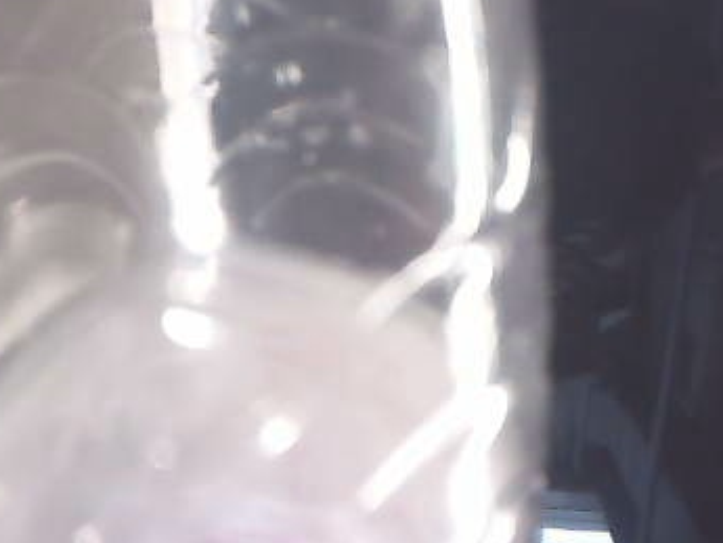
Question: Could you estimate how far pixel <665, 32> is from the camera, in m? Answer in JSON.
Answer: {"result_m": 0.428}

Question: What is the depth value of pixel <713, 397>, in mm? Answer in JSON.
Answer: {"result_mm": 441}

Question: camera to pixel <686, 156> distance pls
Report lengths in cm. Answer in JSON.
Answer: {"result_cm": 43.0}

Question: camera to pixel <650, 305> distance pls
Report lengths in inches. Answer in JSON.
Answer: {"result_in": 17.1}

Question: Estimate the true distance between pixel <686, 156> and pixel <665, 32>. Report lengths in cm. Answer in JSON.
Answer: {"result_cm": 5.5}

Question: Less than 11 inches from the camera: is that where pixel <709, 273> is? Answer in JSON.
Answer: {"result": false}

